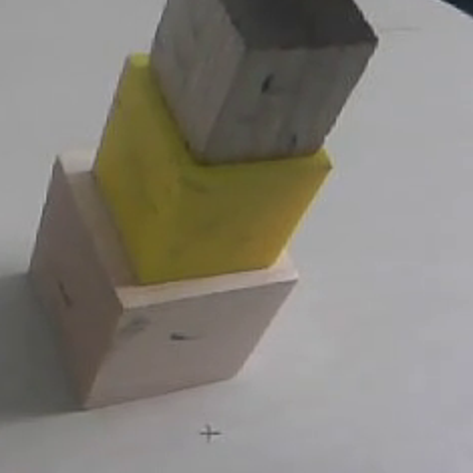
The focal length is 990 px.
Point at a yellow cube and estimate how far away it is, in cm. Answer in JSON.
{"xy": [196, 220], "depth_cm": 35.3}
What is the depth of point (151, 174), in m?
0.352
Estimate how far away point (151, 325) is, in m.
0.391
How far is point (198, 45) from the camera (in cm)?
32.0
